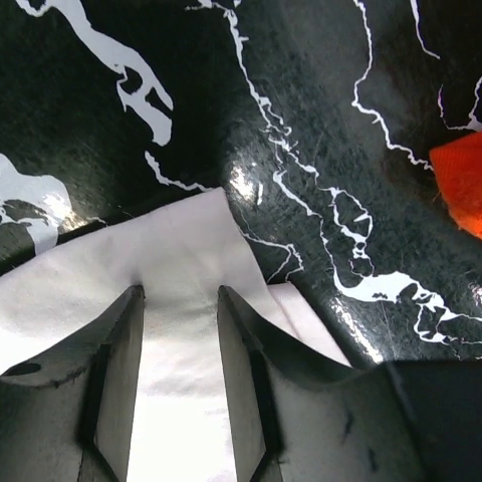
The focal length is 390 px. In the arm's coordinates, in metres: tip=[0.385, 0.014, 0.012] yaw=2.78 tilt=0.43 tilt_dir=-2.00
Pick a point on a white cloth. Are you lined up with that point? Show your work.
White cloth: at (184, 250)
Going straight down, the gripper lands at: (177, 293)
Offset right in the image ≈ 0.003 m
Offset up in the image ≈ 0.018 m
Image right, in the arm's axes = (cos(yaw), sin(yaw)) = (cos(2.78), sin(2.78)) = (-0.935, 0.354)
Image up, in the arm's axes = (-sin(yaw), cos(yaw)) = (-0.354, -0.935)
Move = offset right · image right + offset up · image up = 0.003 · (-0.935, 0.354) + 0.018 · (-0.354, -0.935) = (-0.009, -0.016) m
New position = tip + move = (0.385, 0.014) + (-0.009, -0.016) = (0.376, -0.002) m
Length of the move = √((-0.009)² + (-0.016)²) = 0.018 m
Lined up (within 0.02 m)? 0.018 < 0.02, so yes
